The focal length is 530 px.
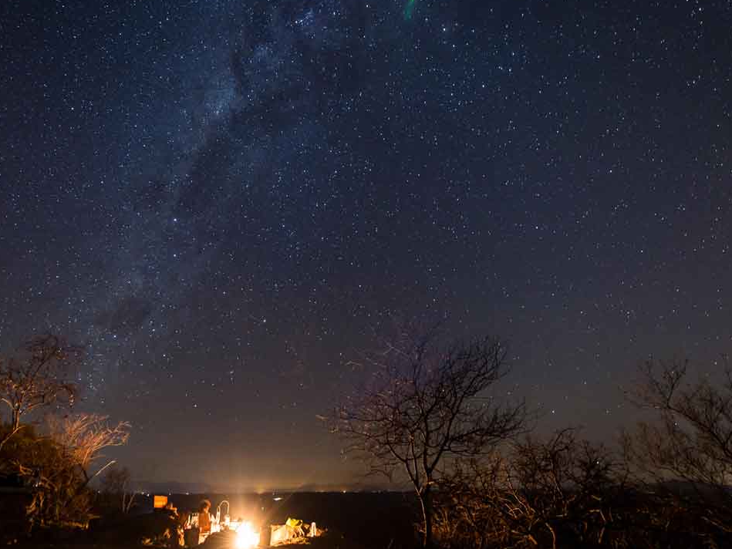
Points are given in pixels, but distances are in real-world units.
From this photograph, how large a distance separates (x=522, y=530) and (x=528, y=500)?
0.91m

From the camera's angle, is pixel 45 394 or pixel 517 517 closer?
pixel 517 517

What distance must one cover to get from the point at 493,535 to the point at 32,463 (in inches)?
767

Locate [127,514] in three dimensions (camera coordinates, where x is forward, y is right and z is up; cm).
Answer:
(2312, -1071, -1080)

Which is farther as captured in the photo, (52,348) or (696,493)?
(52,348)

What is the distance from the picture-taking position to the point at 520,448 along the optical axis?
479 inches

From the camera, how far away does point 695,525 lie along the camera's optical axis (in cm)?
1063

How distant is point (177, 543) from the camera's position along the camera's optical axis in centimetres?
1960

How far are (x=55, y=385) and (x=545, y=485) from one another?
20.7m

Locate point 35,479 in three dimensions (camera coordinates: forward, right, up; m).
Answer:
(17.44, -11.30, -7.02)

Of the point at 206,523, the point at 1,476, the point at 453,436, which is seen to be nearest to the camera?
the point at 453,436

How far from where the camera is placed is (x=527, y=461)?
12130 millimetres

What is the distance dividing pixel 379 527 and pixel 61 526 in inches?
614

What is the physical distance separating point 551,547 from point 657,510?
8.05 feet

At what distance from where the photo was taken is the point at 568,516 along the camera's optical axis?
9.72m

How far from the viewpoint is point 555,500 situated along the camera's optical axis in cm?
1031

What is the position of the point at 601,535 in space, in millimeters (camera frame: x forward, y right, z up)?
(9588, 4117, -4603)

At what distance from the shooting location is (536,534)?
10356 millimetres

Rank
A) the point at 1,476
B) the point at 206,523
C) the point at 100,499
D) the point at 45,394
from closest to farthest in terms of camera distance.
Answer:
1. the point at 1,476
2. the point at 45,394
3. the point at 206,523
4. the point at 100,499

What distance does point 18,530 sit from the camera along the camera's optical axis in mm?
14455

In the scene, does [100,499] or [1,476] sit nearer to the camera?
[1,476]

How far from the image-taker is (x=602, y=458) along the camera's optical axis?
11.0 metres

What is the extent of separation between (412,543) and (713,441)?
26.8 ft
